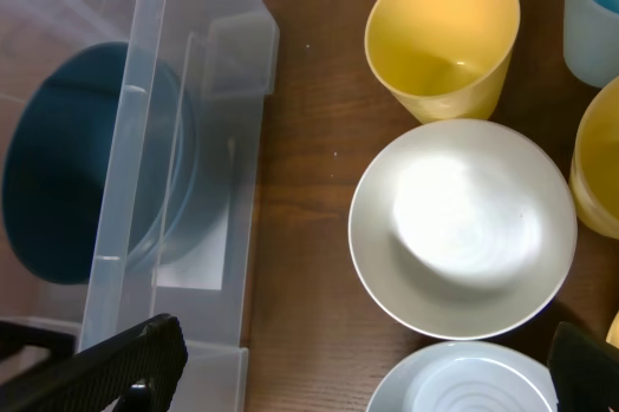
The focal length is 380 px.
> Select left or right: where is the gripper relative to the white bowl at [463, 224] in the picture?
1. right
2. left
2
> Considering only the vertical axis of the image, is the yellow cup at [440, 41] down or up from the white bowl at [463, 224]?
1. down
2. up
2
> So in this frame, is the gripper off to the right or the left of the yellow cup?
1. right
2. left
2
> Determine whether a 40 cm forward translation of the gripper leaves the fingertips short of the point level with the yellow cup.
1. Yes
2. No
2
